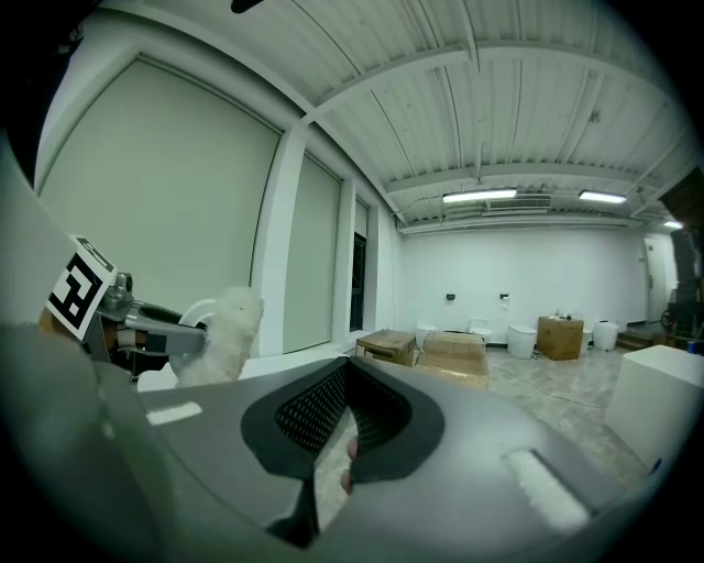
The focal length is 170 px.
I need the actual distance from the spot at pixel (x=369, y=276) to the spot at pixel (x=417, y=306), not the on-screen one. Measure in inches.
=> The distance is about 60.6 inches.
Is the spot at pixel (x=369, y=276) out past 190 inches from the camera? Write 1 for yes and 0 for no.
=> 0
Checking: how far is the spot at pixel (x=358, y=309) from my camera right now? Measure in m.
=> 2.684 meters.
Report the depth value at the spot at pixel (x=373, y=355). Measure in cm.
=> Estimated at 152.5 centimeters.
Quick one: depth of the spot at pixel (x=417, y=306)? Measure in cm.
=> That's 345.1 centimeters.
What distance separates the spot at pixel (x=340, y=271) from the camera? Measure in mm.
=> 1954 millimeters from the camera.
